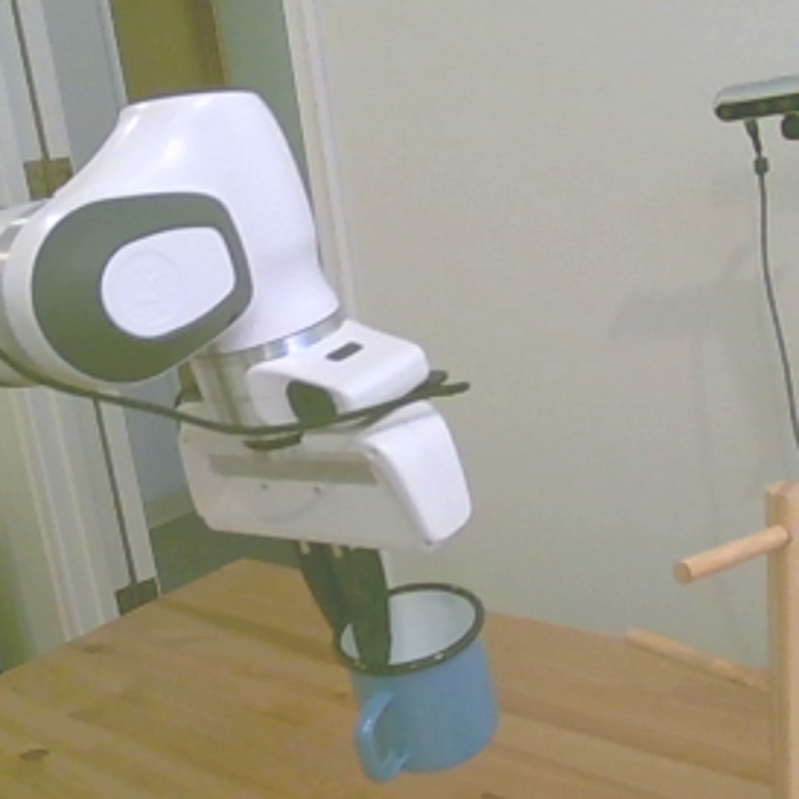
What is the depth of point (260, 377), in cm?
59.0
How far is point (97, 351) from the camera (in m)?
0.520
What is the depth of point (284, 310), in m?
0.590
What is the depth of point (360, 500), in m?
0.611
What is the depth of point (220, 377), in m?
0.603
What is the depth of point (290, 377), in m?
0.582
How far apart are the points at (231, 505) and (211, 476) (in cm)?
2.2
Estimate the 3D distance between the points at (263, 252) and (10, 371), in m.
0.146
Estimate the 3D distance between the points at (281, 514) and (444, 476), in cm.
12.2
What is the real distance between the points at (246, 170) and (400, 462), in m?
0.163
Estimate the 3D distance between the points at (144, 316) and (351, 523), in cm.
16.9
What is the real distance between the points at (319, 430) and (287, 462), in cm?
5.9
